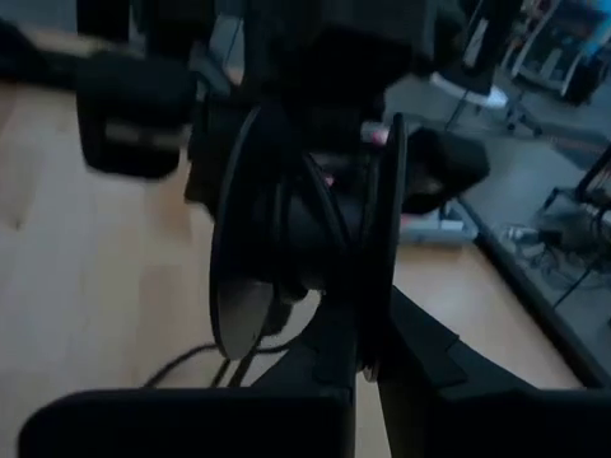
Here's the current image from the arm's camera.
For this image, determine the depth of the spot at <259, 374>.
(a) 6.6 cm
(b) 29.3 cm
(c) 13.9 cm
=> b
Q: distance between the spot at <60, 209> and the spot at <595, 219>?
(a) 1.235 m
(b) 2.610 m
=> b
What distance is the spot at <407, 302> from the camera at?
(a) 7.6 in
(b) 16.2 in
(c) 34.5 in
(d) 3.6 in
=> d
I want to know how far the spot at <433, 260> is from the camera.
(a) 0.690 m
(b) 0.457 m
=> b
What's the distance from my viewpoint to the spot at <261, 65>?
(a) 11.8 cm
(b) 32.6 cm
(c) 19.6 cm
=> c
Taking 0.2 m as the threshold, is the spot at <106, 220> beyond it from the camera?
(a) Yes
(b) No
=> a
